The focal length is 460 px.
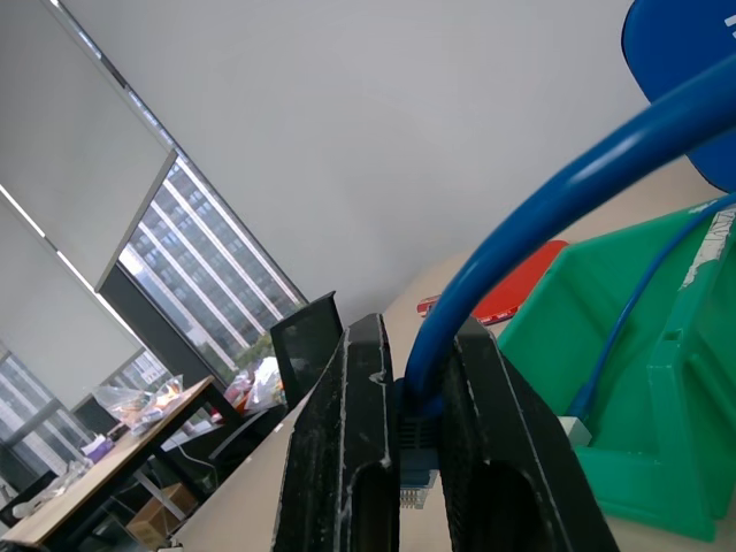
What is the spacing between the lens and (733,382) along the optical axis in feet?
0.605

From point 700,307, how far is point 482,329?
0.167 meters

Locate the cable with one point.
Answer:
[552,196]

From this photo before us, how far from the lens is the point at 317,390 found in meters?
0.071

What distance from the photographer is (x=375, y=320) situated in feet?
0.275

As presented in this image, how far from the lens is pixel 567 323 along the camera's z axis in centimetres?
29.7

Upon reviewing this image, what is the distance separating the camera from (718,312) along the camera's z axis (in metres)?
0.202

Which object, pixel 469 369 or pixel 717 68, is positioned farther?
pixel 469 369

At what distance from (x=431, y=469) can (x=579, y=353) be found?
0.808ft

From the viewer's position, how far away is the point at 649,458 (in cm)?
19.3

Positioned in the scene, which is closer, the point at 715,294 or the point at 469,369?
the point at 469,369

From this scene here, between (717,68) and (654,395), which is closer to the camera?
(717,68)

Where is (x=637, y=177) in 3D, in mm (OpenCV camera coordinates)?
(32, -12, 52)

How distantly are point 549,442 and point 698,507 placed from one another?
172 millimetres

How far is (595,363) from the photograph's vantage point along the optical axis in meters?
0.291

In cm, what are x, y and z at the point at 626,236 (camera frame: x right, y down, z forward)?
(17.9, -2.8, 30.4)

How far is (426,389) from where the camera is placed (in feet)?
0.241

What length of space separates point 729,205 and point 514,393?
0.263 meters
